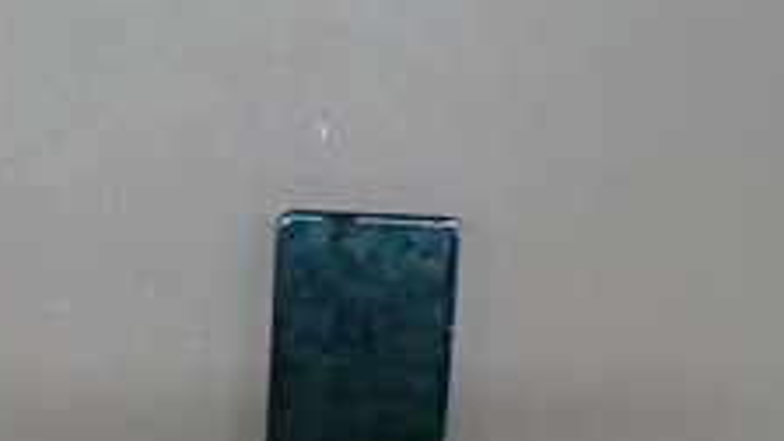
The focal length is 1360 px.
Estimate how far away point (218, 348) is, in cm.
54.7
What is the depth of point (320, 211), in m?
0.534
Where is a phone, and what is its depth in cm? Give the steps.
Position in the image: (365, 278)
Opposite edges: (271, 403), (446, 412)
Span in the image = √((446 - 271)² + (412 - 403)²) = 175 px
Actual span ≈ 6.9 cm
Depth = focal length · actual span / span in the image = 1360 · 6.9 / 175 = 53.6 cm
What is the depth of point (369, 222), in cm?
52.9
